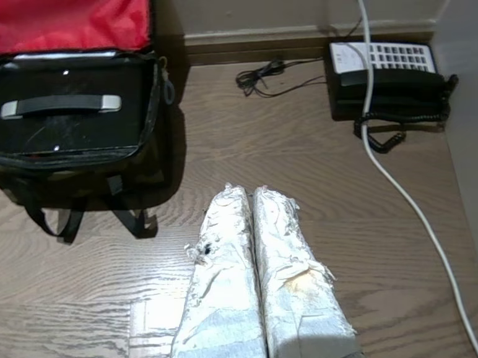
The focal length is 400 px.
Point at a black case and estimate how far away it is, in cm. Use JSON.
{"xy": [66, 155], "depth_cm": 61.2}
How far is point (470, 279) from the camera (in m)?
0.667
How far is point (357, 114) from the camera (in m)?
0.759
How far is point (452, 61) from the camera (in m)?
0.725
